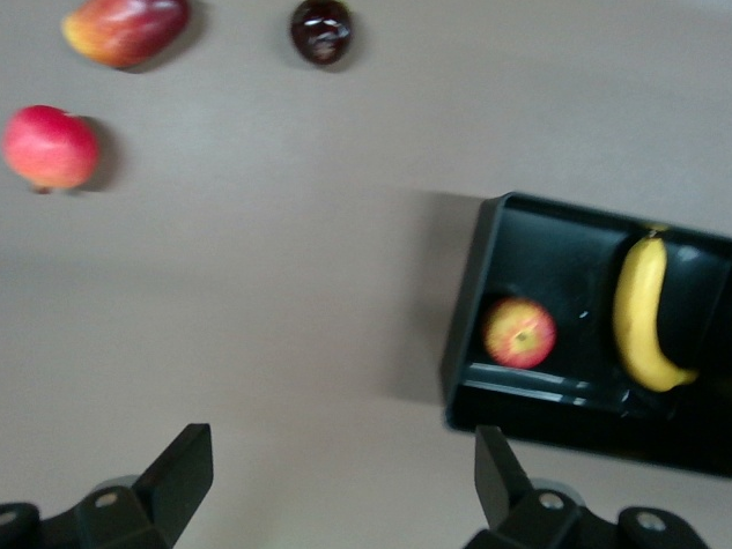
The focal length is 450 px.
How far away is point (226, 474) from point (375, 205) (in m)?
0.394

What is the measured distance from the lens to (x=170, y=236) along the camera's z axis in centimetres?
50.9

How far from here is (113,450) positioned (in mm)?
570

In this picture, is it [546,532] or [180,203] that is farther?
[180,203]

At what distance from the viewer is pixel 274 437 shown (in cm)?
56.3

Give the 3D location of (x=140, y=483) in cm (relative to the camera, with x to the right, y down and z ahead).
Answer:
(-5.9, 5.5, 11.6)

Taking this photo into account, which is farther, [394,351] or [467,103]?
[394,351]

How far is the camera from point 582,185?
1.615ft

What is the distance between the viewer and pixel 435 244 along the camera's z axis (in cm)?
50.9

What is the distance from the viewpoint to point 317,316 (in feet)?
1.730

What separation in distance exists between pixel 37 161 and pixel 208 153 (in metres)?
0.156

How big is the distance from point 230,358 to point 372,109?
33.2cm

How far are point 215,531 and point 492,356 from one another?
1.426 ft

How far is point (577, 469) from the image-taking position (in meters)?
0.571

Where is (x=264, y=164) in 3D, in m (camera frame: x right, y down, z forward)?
(-0.111, -0.120, 0.491)

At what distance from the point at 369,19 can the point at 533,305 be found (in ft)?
1.123

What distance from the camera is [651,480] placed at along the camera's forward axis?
571 millimetres

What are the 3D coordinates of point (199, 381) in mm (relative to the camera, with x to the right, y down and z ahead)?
(-204, 132, 548)

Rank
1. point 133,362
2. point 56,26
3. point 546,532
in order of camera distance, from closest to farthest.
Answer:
point 546,532 < point 56,26 < point 133,362

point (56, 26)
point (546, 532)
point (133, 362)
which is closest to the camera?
point (546, 532)

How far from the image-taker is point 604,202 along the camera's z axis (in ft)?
1.627

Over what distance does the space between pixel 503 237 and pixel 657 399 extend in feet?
0.937
